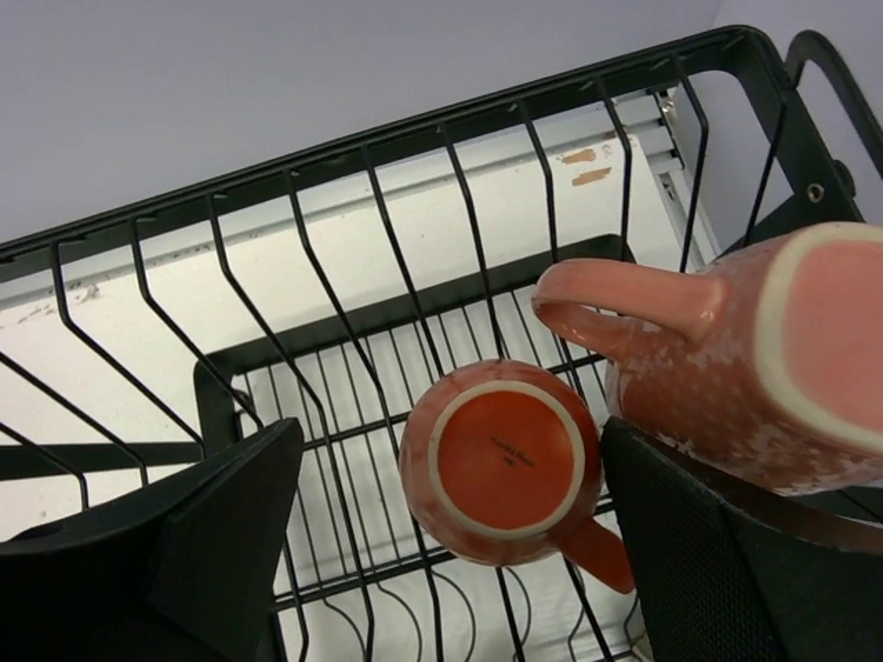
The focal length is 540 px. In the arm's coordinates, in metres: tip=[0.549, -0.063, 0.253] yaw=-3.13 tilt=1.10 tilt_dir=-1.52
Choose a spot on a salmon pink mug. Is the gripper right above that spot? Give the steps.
Salmon pink mug: pixel (498, 461)
Where the gripper would land: (447, 404)
Offset right in the picture ≈ 0.014 m
Offset up in the picture ≈ -0.015 m
Picture right, in the arm's axes = (cos(yaw), sin(yaw)) = (cos(-3.13), sin(-3.13)) = (-1.000, -0.012)
Picture up, in the arm's axes = (-sin(yaw), cos(yaw)) = (0.012, -1.000)
Move = offset right × picture right + offset up × picture up = 0.014 × (-1.000, -0.012) + (-0.015) × (0.012, -1.000) = (-0.014, 0.015) m
Target = tip + move = (0.549, -0.063) + (-0.014, 0.015) = (0.535, -0.048) m
Distance to move = √((-0.014)² + 0.015²) = 0.021 m
Lined up (within 0.02 m)? 0.021 ≥ 0.02, so no
